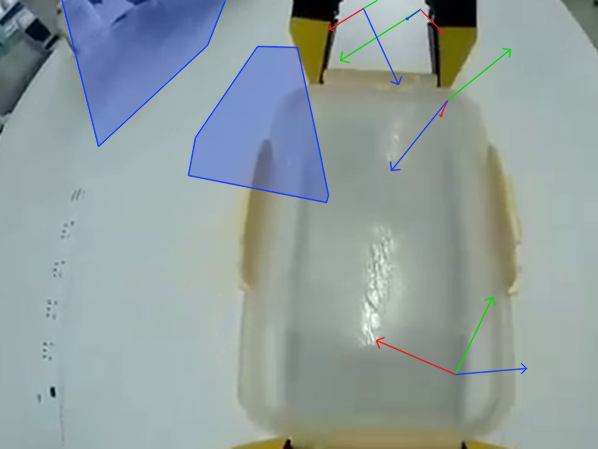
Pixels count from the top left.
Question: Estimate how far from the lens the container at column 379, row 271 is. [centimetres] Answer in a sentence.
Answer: From the lens, the container at column 379, row 271 is about 17.3 cm away.

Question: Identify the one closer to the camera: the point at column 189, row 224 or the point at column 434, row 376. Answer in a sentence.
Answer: Of the point at column 189, row 224 and the point at column 434, row 376, the shallower in depth is the point at column 434, row 376.

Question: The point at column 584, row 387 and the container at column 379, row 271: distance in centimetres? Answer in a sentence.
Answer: Between the point at column 584, row 387 and the container at column 379, row 271, the distance is 16.4 cm.

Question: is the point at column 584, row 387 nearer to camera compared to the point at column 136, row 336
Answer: Yes.

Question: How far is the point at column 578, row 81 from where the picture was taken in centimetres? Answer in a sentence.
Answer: Relative to the camera, the point at column 578, row 81 sits at a depth of 23.8 cm.

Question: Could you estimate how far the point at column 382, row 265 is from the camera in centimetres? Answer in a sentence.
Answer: In camera coordinates, the point at column 382, row 265 has a depth of 17.4 cm.

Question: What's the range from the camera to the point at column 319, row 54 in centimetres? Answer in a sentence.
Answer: The camera sees the point at column 319, row 54 at a depth of 16.1 cm.

